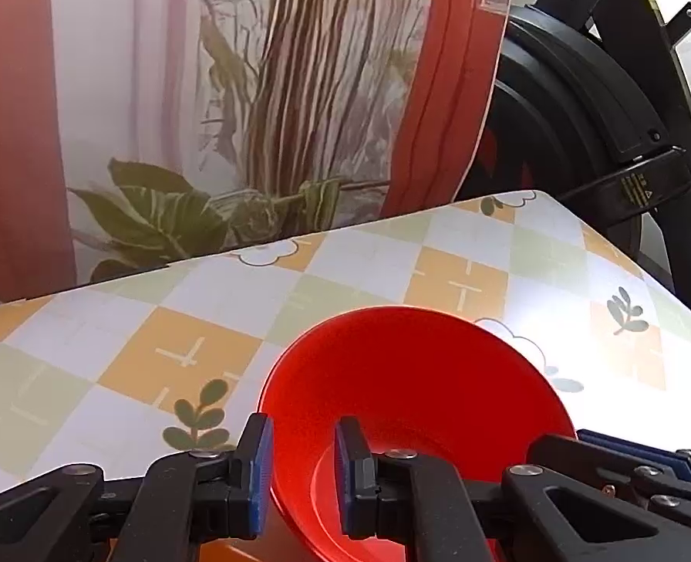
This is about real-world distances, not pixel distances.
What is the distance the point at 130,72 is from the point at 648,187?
0.49 m

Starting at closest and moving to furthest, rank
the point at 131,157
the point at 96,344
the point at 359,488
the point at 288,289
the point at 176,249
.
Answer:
the point at 359,488 → the point at 96,344 → the point at 288,289 → the point at 131,157 → the point at 176,249

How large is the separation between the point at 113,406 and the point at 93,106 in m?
0.21

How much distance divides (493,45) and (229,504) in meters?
0.51

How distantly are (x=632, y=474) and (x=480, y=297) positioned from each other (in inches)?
6.94

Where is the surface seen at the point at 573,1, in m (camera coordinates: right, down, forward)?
(0.252, -0.301, 0.540)

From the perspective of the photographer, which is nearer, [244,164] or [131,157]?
[131,157]

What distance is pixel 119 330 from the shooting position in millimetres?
262

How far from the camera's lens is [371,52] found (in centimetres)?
43.4

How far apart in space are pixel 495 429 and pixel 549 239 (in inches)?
8.11

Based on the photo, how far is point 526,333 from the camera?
31.2 cm

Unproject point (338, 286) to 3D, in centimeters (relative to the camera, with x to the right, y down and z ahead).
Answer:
(-0.4, 0.3, 31.2)

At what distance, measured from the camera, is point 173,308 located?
281 millimetres

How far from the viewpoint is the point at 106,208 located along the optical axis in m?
0.39

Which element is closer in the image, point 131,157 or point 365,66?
point 131,157

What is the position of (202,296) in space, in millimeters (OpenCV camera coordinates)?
(-73, 8, 290)

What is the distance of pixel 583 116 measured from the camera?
57.1cm

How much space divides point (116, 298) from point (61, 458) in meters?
0.10

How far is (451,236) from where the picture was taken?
36.8 centimetres

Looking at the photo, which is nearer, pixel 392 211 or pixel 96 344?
pixel 96 344

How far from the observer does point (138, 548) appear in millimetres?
67

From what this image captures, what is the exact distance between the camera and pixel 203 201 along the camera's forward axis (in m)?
0.43

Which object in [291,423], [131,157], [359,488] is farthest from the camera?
[131,157]
